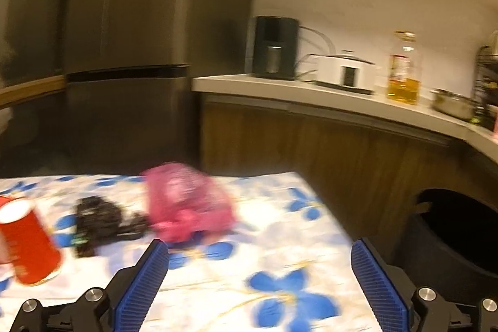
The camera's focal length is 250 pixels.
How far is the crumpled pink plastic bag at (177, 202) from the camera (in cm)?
31.4
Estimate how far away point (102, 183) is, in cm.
40.2
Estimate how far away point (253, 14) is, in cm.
118.0
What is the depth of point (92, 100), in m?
0.87
